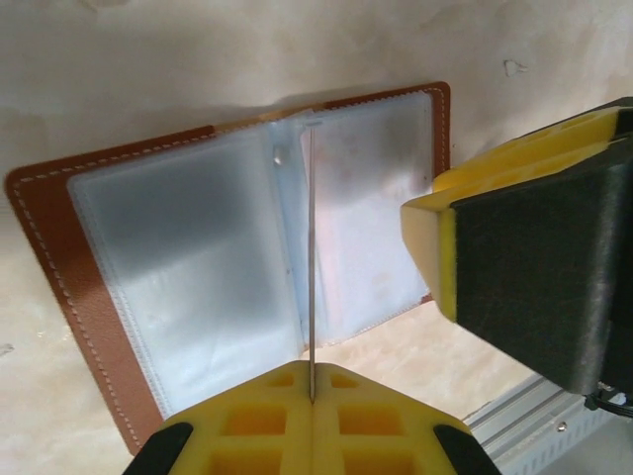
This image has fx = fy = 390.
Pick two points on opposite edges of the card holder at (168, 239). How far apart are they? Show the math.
True span ≈ 16.6 cm
Edge pixels: (65, 315), (447, 133)
Span in the image = √((447 − 65)² + (315 − 133)²) = 423 px
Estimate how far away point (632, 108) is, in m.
0.112
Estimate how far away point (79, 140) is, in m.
0.116
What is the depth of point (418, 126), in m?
0.165
